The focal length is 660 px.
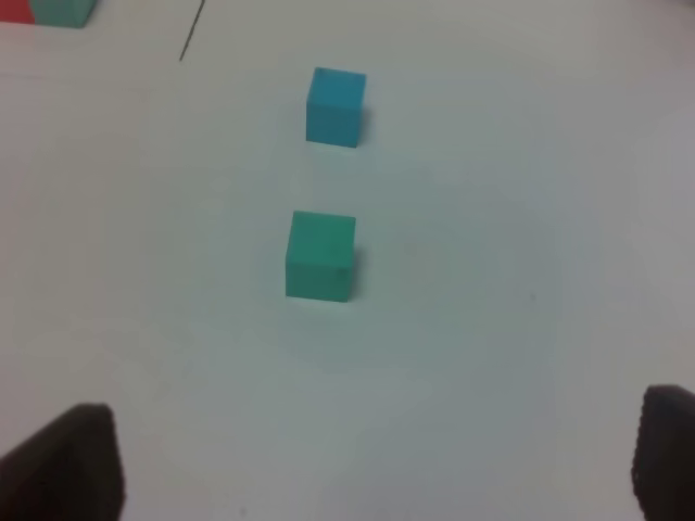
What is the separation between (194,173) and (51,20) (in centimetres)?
21.1

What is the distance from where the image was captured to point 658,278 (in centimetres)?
46.0

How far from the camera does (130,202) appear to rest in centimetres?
45.7

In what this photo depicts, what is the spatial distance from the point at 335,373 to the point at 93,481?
28.7 centimetres

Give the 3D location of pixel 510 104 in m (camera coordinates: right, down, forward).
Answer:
(0.136, -0.133, 0.562)

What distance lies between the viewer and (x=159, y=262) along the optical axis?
428 mm

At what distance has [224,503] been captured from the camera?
341 mm

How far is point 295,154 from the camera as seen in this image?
501 mm

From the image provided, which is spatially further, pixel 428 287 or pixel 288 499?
pixel 428 287

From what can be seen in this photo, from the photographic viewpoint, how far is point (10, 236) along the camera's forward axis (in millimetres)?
430

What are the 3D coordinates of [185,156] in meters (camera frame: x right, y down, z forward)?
(-0.121, -0.077, 0.488)

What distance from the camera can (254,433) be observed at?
1.195ft

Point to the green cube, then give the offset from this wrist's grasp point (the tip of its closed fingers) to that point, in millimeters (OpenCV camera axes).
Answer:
(320, 255), offset (-20, -33, 277)

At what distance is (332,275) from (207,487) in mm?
138

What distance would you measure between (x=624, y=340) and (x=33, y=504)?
0.401 metres

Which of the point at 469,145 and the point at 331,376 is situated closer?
the point at 331,376

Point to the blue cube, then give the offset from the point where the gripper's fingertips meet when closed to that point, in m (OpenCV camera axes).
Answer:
(335, 106), offset (-0.013, -0.142, 0.362)

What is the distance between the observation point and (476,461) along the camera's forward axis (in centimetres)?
36.7

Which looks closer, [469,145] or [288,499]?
[288,499]
